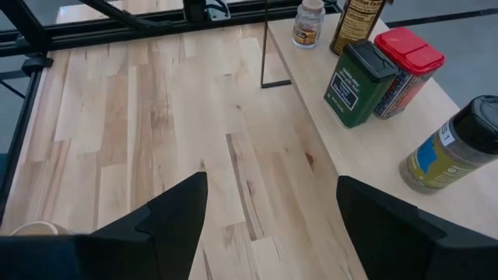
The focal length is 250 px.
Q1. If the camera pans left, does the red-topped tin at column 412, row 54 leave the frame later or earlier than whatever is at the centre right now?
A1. earlier

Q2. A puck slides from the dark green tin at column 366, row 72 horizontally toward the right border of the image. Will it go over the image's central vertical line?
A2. no

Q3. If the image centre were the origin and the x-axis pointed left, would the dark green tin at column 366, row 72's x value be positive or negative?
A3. negative

